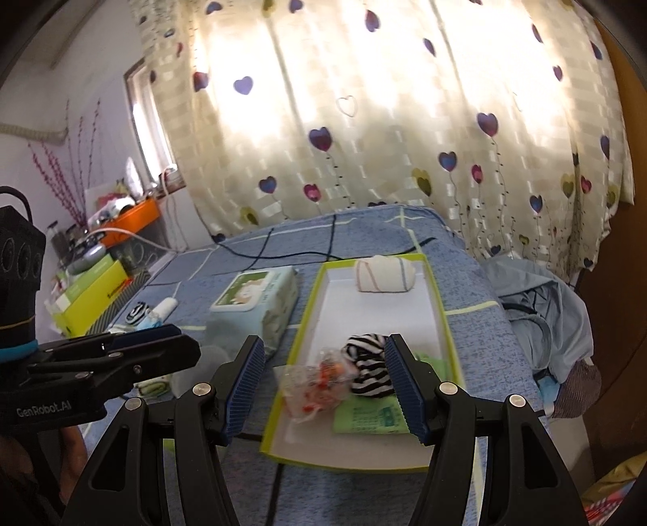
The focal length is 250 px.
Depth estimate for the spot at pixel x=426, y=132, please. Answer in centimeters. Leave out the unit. 45.3
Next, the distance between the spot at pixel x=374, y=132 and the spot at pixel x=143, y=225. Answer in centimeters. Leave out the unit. 75.0
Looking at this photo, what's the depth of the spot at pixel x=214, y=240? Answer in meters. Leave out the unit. 0.726
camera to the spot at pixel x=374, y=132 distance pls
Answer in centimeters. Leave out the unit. 49.6
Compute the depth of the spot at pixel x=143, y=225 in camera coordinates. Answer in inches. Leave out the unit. 25.9
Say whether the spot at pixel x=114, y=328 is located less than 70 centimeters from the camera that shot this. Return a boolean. true
